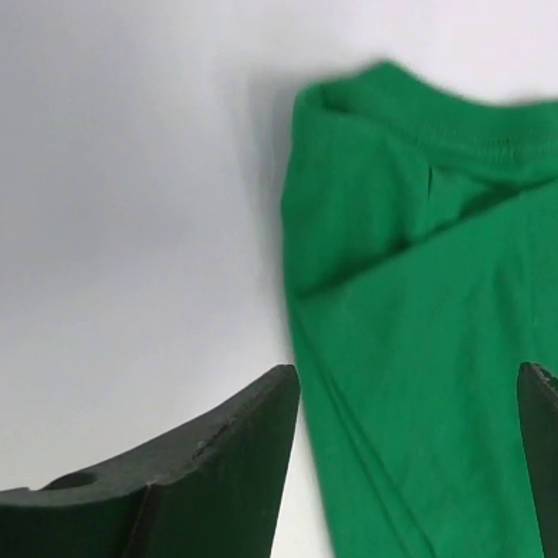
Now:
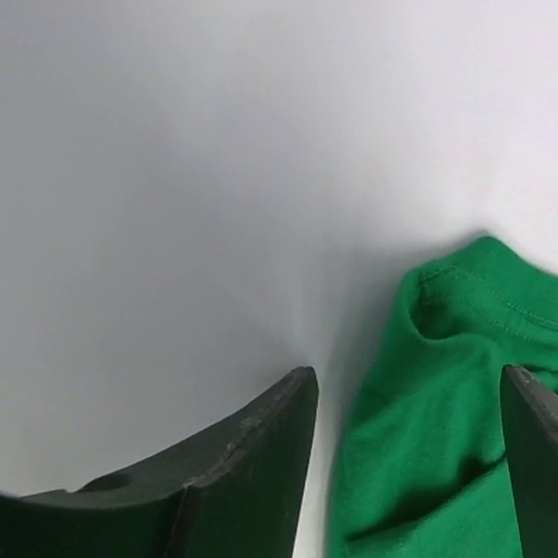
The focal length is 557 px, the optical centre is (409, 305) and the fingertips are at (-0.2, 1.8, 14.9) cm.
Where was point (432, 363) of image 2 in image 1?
[339, 152]
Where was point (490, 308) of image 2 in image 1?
[399, 123]
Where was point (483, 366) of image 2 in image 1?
[390, 160]
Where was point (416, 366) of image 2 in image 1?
[325, 155]
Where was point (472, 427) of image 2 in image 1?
[392, 210]
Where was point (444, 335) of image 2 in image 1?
[356, 141]
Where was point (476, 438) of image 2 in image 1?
[398, 220]
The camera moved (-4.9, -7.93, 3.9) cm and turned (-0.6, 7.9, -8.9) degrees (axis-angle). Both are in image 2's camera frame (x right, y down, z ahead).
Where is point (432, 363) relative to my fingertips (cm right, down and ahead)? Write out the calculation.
Same point in image 1: (339, 152)
Lens distortion: small
Corrected for the turn = (339, 152) rotated by (0.6, -7.9, 8.9) degrees = (285, 127)
Parallax in y = 127 − 363 = -236 px
Pixels from centre = 127 − 305 = -178 px
Depth = (focal length × move down − pixels from centre × move ahead) ÷ parallax = (557 × (-7.93) − (-178) × 3.9) ÷ (-236) = (-4417.01 − (-694.2)) ÷ (-236) = -3722.81 ÷ (-236) = 15.8 cm
Right of the camera = (x − centre x) × depth ÷ focal length = (432 − 409) × 15.8 ÷ 557 = 0.7 cm
Down from the camera = (y − centre y) × depth ÷ focal length = (363 − 305) × 15.8 ÷ 557 = 1.6 cm
Offset = (right, down, depth) − fingertips = (0.7, 1.6, 15.8) − (-0.2, 1.8, 14.9) = (0.9, -0.2, 0.9) cm
Between the fingers? maybe
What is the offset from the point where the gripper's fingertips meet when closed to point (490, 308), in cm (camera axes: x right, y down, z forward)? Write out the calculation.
Same point in image 1: (399, 123)
Lens distortion: small
Corrected for the turn = (399, 123) rotated by (0.6, -7.9, 8.9) degrees = (351, 110)
Parallax in y = 110 − 308 = -198 px
Pixels from centre = 110 − 305 = -195 px
Depth = (focal length × move down − pixels from centre × move ahead) ÷ parallax = (557 × (-7.93) − (-195) × 3.9) ÷ (-198) = (-4417.01 − (-760.5)) ÷ (-198) = -3656.51 ÷ (-198) = 18.5 cm
Right of the camera = (x − centre x) × depth ÷ focal length = (490 − 409) × 18.5 ÷ 557 = 2.7 cm
Down from the camera = (y − centre y) × depth ÷ focal length = (308 − 305) × 18.5 ÷ 557 = 0.1 cm
Offset = (right, down, depth) − fingertips = (2.7, 0.1, 18.5) − (-0.2, 1.8, 14.9) = (2.9, -1.7, 3.6) cm
Between the fingers? no
